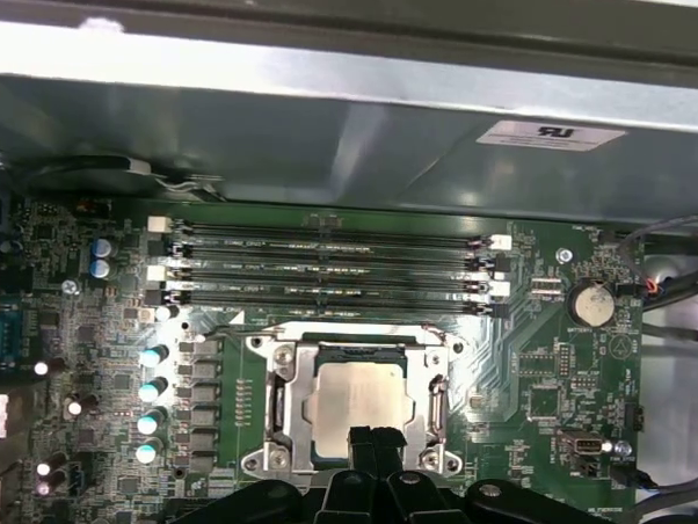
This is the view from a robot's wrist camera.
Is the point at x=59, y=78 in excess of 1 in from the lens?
Yes
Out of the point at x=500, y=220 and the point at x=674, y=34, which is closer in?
The point at x=674, y=34
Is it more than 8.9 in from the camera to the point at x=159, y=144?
No
